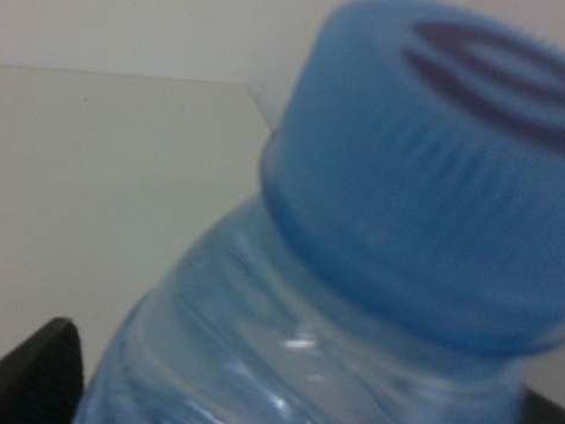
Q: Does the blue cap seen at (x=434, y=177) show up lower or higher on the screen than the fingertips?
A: higher
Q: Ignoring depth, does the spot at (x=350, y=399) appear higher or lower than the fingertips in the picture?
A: lower
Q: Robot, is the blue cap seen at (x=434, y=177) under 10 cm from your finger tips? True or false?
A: false
